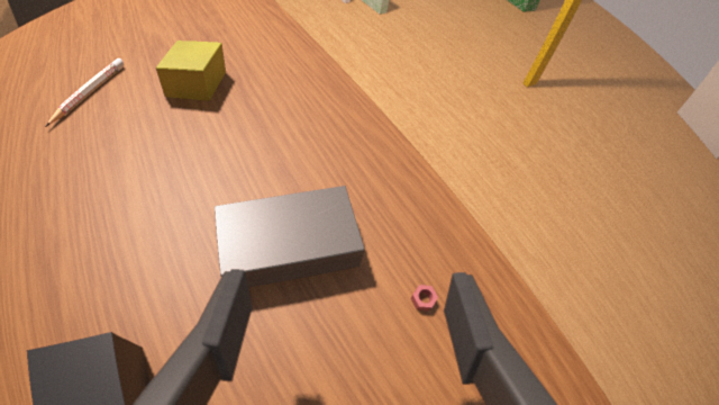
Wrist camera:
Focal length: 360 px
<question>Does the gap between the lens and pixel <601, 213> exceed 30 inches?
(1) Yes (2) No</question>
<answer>1</answer>
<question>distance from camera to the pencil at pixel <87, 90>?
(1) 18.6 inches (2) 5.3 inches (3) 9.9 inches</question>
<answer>3</answer>
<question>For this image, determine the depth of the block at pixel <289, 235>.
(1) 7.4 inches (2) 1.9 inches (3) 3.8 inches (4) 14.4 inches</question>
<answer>1</answer>
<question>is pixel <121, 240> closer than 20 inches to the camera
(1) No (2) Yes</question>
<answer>2</answer>
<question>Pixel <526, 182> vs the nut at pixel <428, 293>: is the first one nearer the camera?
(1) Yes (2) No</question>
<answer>2</answer>
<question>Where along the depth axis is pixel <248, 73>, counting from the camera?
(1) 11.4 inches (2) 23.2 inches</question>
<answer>1</answer>
